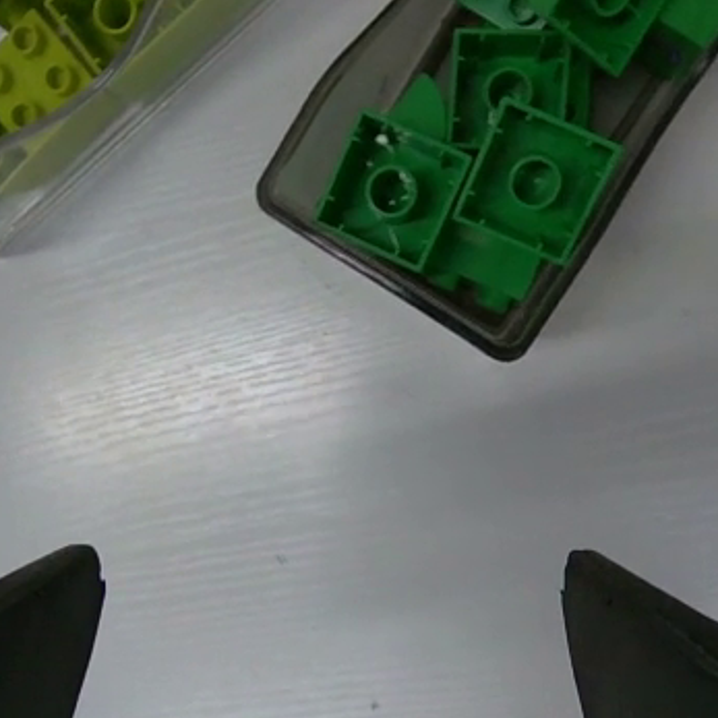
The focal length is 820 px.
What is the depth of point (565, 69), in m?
0.215
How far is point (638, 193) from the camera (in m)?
0.252
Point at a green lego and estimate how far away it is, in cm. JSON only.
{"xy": [541, 176], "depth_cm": 20.6}
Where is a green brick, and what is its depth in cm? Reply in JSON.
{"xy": [605, 15], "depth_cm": 20.1}
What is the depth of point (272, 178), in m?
0.204
